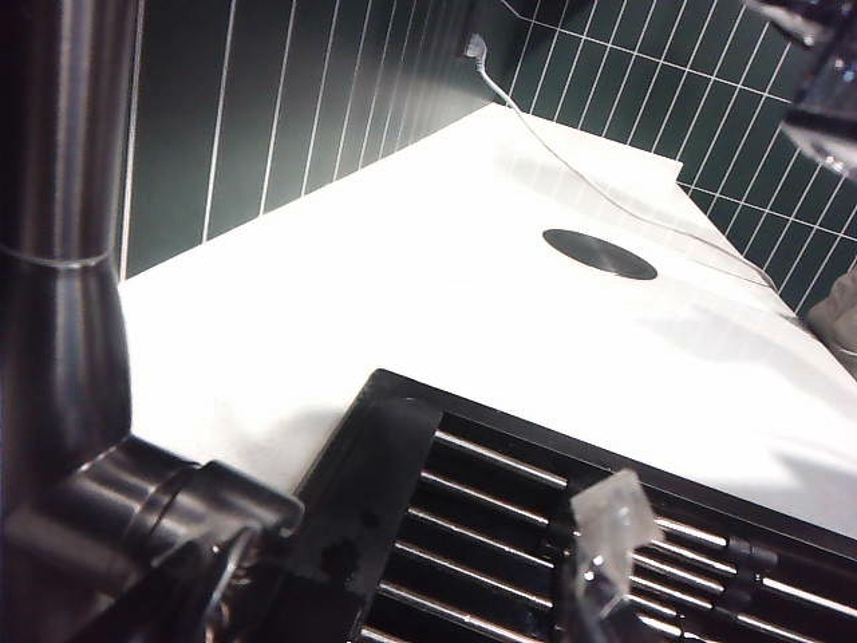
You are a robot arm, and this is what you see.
Estimate how much forward motion is left before the fingertips draw even with the ribbed drainer at pixel [536, 535]. In centimeters, please. Number only.
20.8

Looking at the image, does the ribbed drainer at pixel [536, 535] sit to the right of the end effector?
yes

